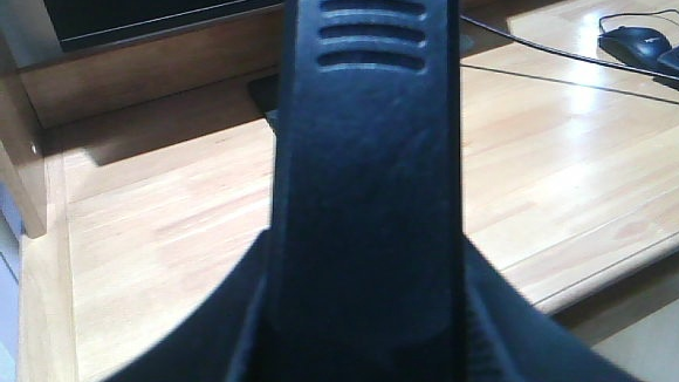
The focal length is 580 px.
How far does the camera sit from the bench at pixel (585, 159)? 59.7cm
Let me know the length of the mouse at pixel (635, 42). 8.9cm
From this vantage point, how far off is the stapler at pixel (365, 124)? 9.8cm
